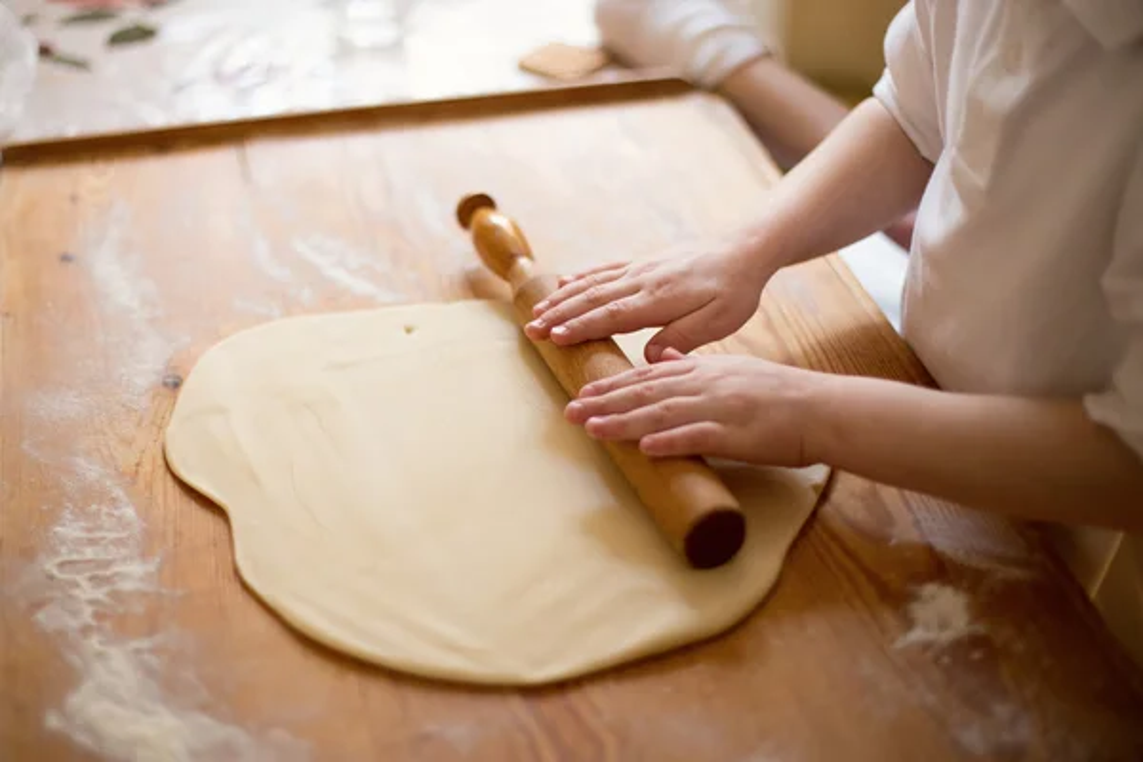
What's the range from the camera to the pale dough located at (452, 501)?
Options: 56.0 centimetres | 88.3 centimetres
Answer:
88.3 centimetres
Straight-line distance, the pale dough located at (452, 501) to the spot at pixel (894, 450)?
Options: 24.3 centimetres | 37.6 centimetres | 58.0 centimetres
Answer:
24.3 centimetres
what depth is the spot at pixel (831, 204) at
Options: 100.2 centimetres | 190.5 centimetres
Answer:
100.2 centimetres
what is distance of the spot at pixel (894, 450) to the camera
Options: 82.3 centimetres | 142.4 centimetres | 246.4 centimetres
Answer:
82.3 centimetres
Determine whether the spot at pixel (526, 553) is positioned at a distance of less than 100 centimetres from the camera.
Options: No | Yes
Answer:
Yes
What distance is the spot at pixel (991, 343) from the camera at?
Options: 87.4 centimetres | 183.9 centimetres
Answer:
87.4 centimetres
